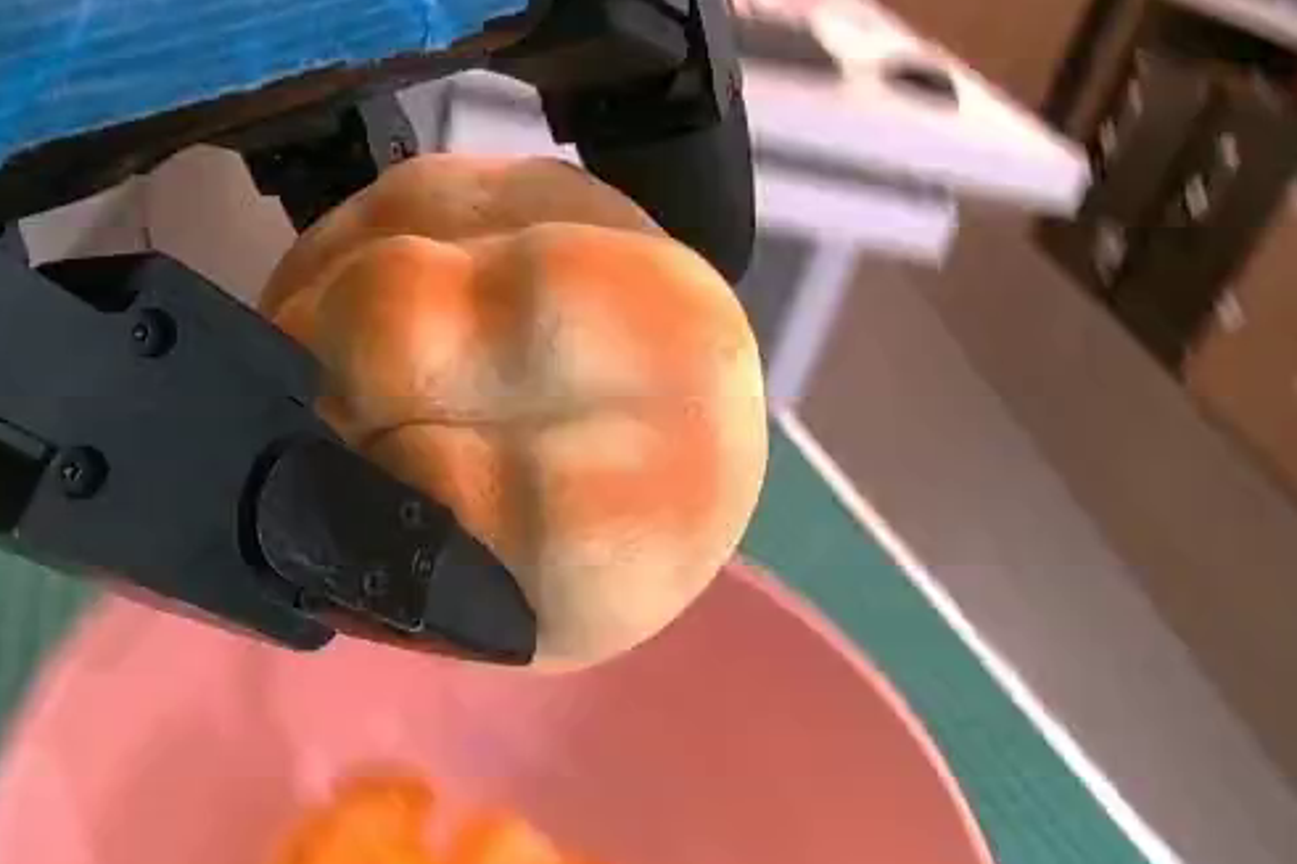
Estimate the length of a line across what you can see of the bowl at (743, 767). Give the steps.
True size: about 19.8 cm
Opposite edges: (1, 755), (939, 755)
Size in the image = 939 - 1 = 938 px
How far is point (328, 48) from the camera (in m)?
0.07
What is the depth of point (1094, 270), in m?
3.02
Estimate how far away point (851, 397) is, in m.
2.24
